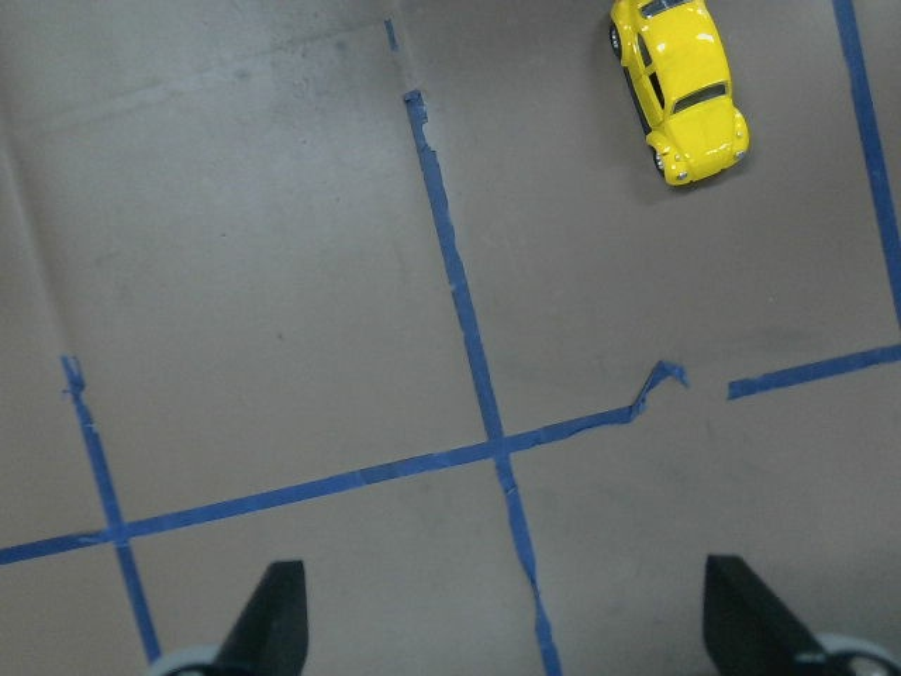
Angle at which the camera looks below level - 83°
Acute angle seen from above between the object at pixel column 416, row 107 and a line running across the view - 76°
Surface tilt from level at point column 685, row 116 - 9°
